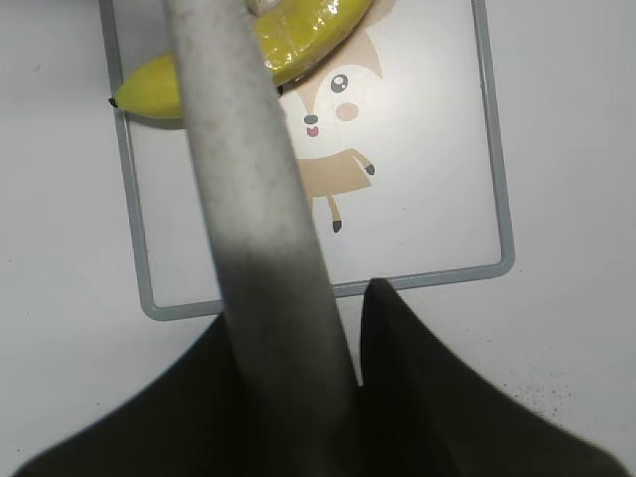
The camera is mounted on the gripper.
[request] how much deeper in the frame is the point at column 410, row 97 than the point at column 539, row 423
Tell me briefly.
[reply] 221 mm.
[request] Has the blade located at column 249, row 199 got more than 200 mm of space between it and the camera?
[reply] nope
[request] Figure out whether the point at column 486, row 438 or the banana located at column 299, row 45 is nearer the camera. Answer in a sentence.
[reply] The point at column 486, row 438 is closer.
[request] What's the distance from my viewpoint to the point at column 272, row 68? Tell me briefly.
[reply] Close to 259 mm.
[request] From the camera, how far is the point at column 114, row 275? Tell me briefly.
[reply] Somewhere near 300 mm.
[request] Distance, the blade located at column 249, row 199 to the point at column 539, row 423? Tell me briefly.
[reply] About 53 mm apart.
[request] What's the distance from my viewpoint to the point at column 77, row 48? Answer in a sentence.
[reply] That's 292 mm.
[request] What is the depth value of the point at column 608, row 291? Tell me briefly.
[reply] Estimated at 294 mm.
